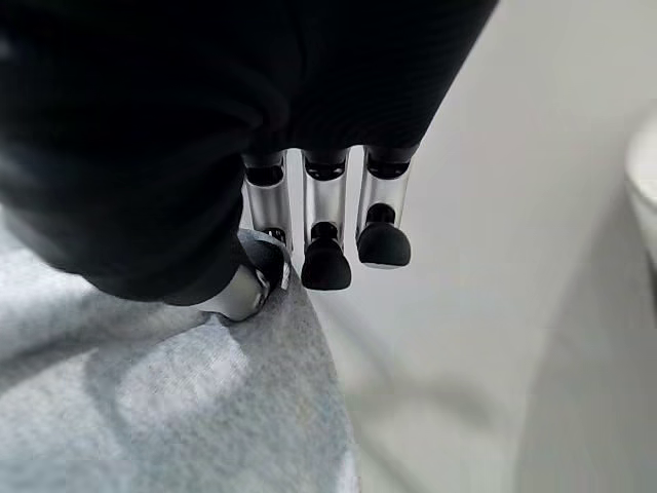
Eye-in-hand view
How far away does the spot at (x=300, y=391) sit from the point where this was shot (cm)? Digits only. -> 11
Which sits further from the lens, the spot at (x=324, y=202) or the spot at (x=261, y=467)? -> spot at (x=324, y=202)
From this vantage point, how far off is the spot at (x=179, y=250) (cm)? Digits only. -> 6
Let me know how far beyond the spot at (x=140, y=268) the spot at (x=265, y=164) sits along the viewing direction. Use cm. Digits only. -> 5
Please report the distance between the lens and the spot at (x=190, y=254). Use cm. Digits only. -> 7
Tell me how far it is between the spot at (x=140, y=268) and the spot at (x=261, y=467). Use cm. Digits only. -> 7
